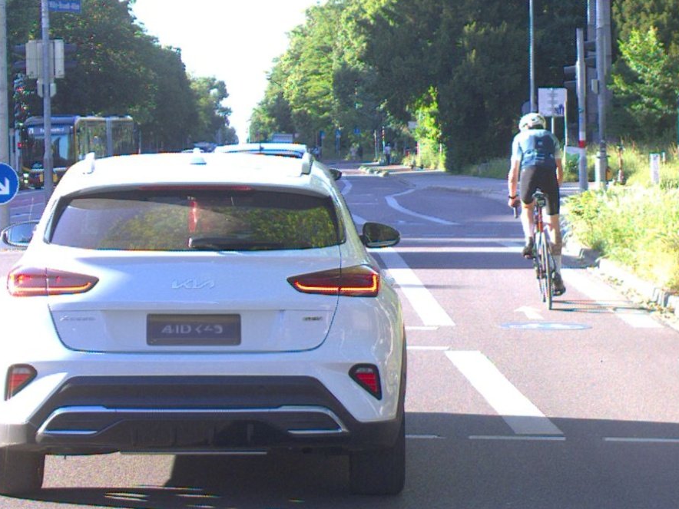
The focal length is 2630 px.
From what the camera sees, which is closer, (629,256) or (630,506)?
(630,506)

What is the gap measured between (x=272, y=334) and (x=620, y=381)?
6937 millimetres

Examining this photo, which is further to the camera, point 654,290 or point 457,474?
point 654,290

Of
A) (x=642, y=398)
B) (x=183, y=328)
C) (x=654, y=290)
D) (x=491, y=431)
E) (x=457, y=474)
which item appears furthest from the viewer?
(x=654, y=290)

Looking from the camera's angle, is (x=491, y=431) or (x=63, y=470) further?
(x=491, y=431)

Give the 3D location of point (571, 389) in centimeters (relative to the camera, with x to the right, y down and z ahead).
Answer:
(144, 84, 1641)

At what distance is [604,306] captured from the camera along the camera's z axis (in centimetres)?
2411

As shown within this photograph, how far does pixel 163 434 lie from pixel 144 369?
0.88 ft

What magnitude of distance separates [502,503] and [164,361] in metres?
1.92

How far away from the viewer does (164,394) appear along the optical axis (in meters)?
10.3

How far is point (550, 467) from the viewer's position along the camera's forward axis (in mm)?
12675

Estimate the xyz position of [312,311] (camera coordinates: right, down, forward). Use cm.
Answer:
(-11, 22, 1041)

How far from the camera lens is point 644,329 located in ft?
69.5

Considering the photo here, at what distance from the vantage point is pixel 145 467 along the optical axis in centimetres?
1051

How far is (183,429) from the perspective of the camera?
10.3m

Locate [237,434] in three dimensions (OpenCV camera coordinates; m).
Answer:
(-0.40, 0.70, 10.34)

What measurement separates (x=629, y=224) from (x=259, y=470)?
68.5 feet

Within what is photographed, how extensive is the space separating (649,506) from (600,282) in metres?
15.7

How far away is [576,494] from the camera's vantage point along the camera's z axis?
11.8 metres

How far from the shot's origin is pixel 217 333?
10419 mm

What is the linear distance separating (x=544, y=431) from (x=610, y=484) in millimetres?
2033

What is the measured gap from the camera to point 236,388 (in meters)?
10.3

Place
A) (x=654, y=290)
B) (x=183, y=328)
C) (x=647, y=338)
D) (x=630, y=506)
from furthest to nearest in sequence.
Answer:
(x=654, y=290) → (x=647, y=338) → (x=630, y=506) → (x=183, y=328)
